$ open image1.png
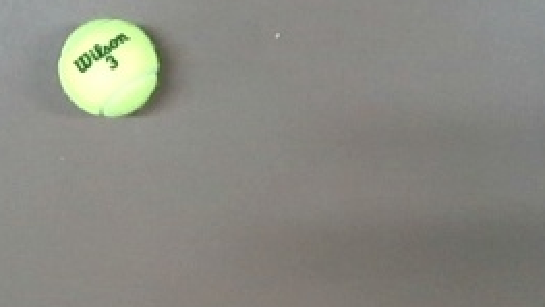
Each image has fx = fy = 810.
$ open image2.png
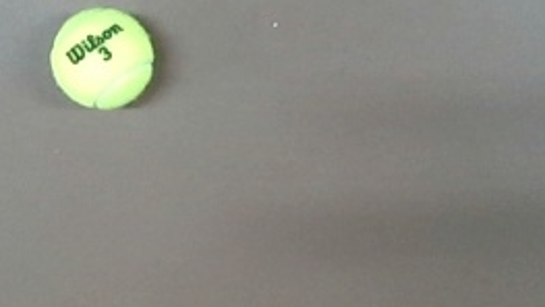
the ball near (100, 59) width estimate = 69mm
